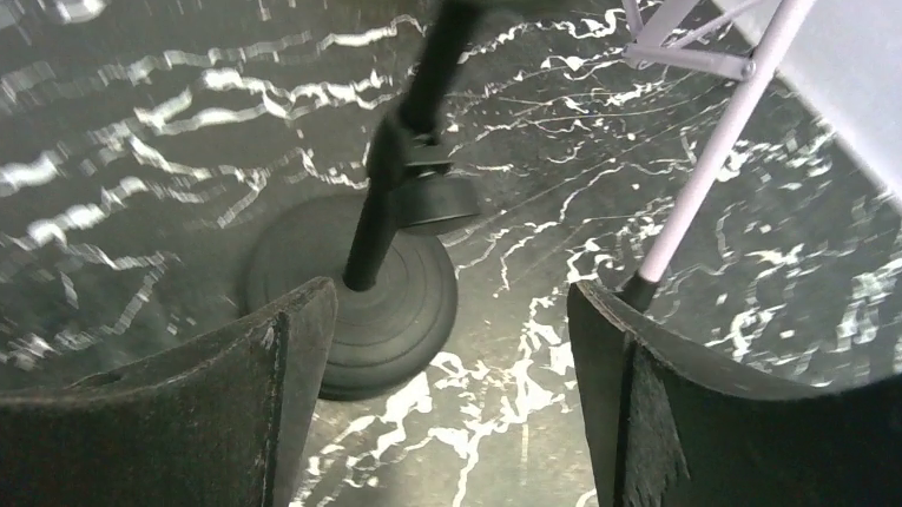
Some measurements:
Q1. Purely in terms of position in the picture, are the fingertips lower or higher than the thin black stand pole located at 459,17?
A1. lower

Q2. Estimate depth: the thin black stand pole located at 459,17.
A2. ~12.1 cm

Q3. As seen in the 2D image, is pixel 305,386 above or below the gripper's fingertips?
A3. below

